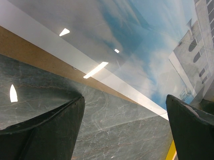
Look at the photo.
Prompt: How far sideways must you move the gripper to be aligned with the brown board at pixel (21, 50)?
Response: left: 6.9 cm

